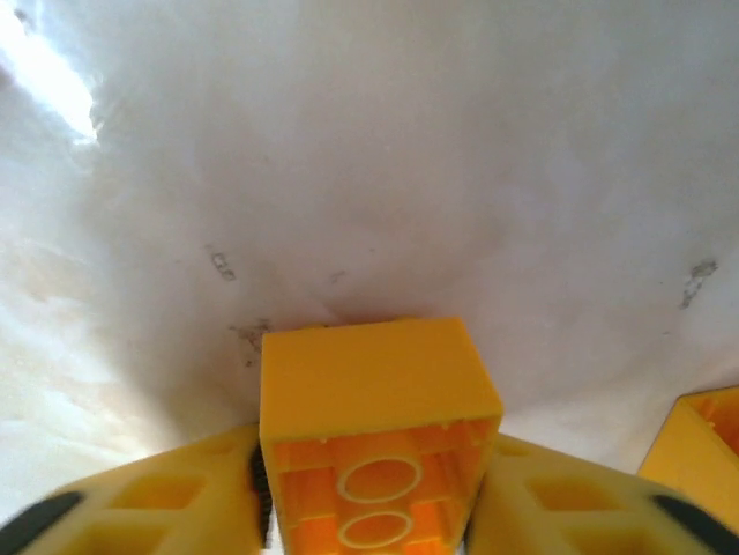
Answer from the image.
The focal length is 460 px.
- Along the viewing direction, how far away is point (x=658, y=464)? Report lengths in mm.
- It's roughly 115 mm from the lens.
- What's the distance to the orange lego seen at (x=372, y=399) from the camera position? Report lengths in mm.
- It's 61 mm away.
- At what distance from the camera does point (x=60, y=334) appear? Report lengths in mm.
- Point (x=60, y=334) sits about 70 mm away.
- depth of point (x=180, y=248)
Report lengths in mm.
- 64 mm from the camera.
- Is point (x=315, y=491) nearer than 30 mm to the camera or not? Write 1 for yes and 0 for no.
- 0
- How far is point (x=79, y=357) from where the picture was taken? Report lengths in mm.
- The depth is 73 mm.
